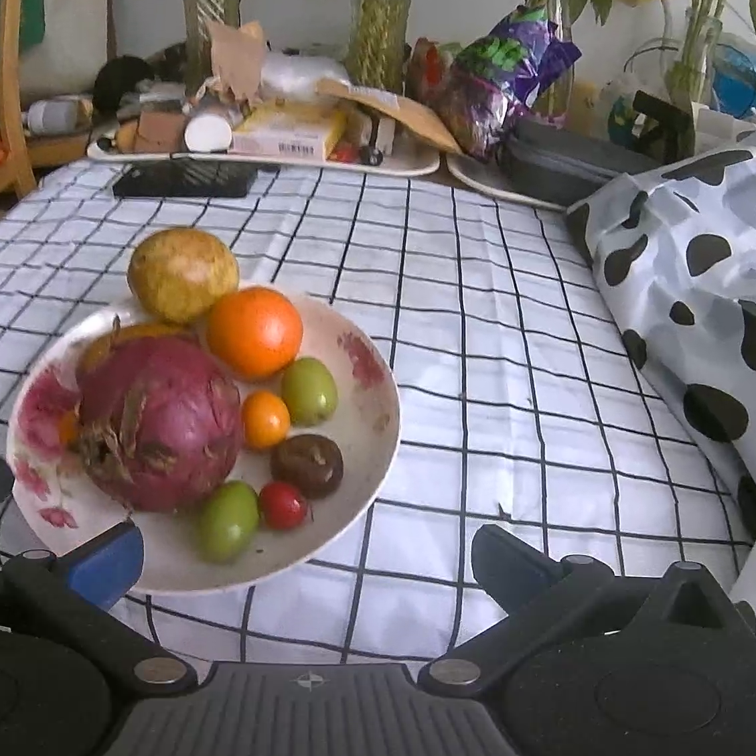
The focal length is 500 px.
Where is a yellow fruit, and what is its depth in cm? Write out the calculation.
Pixel: (183, 273)
Opposite edges: (138, 303), (221, 240)
Apparent size = sqrt((221 - 138)^2 + (303 - 240)^2) = 104 px
Actual size ≈ 5.7 cm
Depth = focal length * actual size / apparent size = 500 * 5.7 / 104 = 27.4 cm
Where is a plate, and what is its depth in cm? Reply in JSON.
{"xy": [369, 448], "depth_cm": 24.0}
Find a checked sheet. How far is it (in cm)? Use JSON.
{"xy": [483, 315], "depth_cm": 33.9}
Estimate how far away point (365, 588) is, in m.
0.212
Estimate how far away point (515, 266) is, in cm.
38.5
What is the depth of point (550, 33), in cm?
39.3
